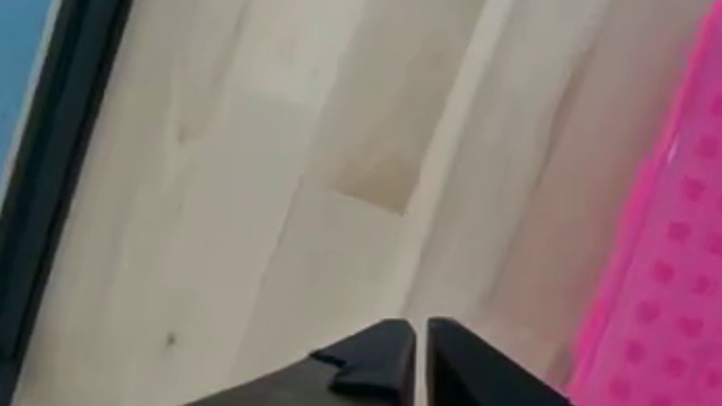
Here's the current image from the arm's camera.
**What's the distance to pixel (473, 132) from the camera position?
A: 62.2 cm
B: 5.9 cm
C: 28.3 cm
D: 12.9 cm**
C

**Work out how far pixel (175, 113) is from the camera's viewpoint.
A: 54.5 cm
B: 30.9 cm
C: 17.6 cm
D: 10.0 cm**
B

**How far off is pixel (175, 113) from pixel (90, 90)?
A: 3.1 cm
B: 6.3 cm
C: 4.4 cm**
C

**Say whether pixel (419, 175) is located less than 60 cm from the camera that shot this.
A: Yes
B: No**
A

**Pixel (90, 90): more than 10 cm from the lens or not?
A: Yes
B: No**
A

**Check: pixel (604, 67) nearer than 10 cm to camera?
A: Yes
B: No**
B

**How far does the camera sit from pixel (294, 21)?
A: 29.7 cm
B: 43.8 cm**
A

**At what distance from the camera does pixel (134, 267) appear?
A: 14.6 cm
B: 31.5 cm**
B

